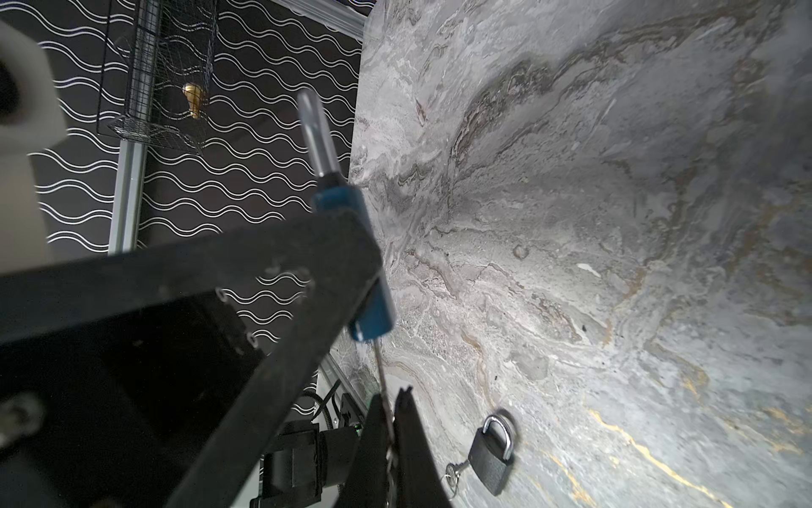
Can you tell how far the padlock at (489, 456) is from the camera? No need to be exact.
Approximately 22 centimeters
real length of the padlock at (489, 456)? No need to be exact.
Approximately 5 centimeters
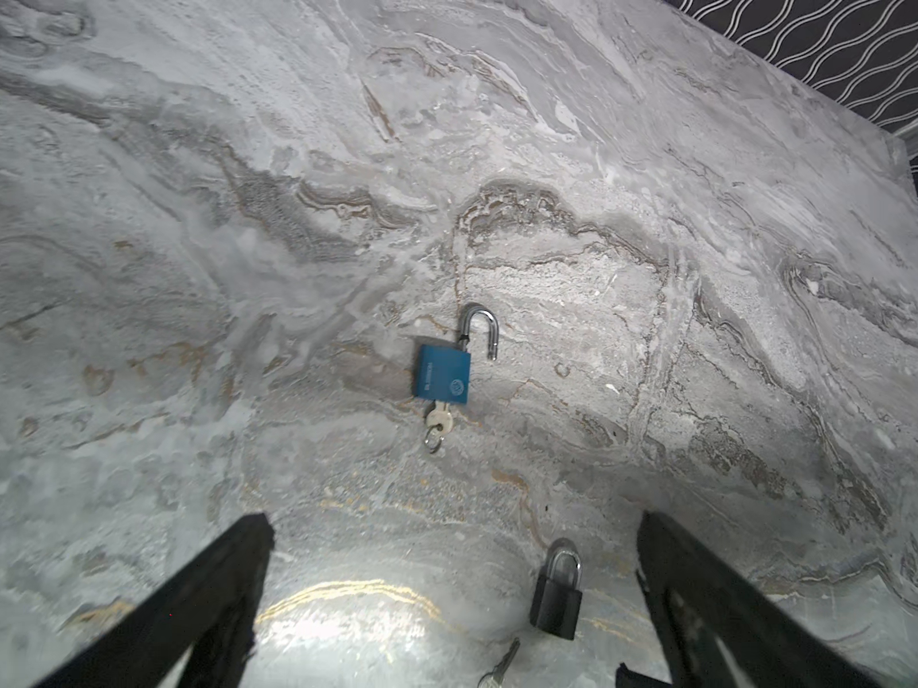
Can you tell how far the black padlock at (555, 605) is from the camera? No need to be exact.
Approximately 26 centimeters
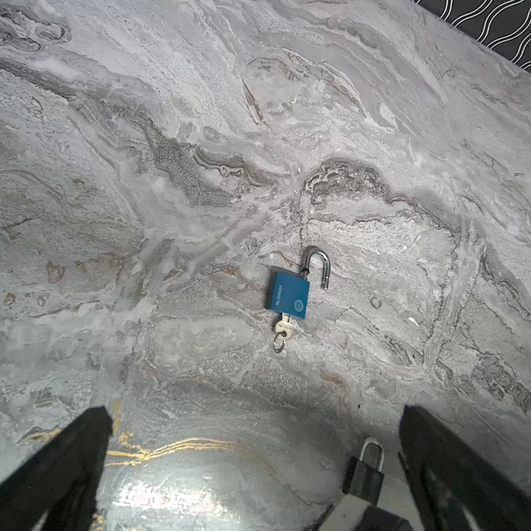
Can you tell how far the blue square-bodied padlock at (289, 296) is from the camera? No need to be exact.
Approximately 28 centimeters
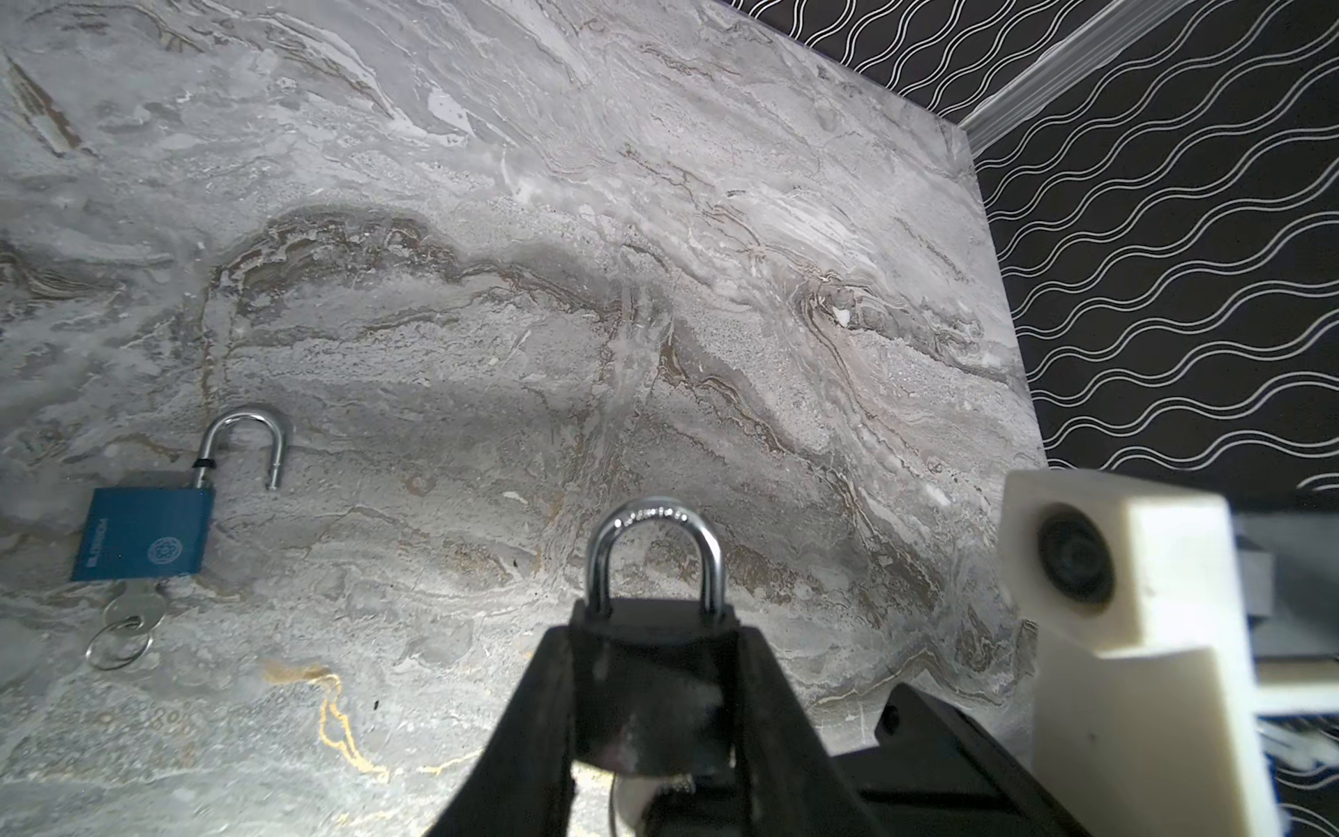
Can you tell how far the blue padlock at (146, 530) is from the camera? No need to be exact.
Approximately 20 centimeters
